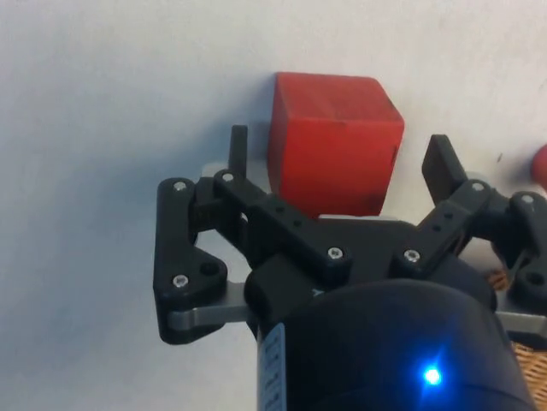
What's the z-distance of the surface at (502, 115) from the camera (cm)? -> About 26.6 centimetres
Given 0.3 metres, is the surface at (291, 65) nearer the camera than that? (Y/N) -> Y
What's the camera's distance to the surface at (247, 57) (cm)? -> About 23.7 centimetres
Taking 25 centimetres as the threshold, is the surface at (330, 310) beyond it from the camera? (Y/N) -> N
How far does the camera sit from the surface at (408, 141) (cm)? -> About 27.1 centimetres
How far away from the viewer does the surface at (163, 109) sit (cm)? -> About 24.8 centimetres
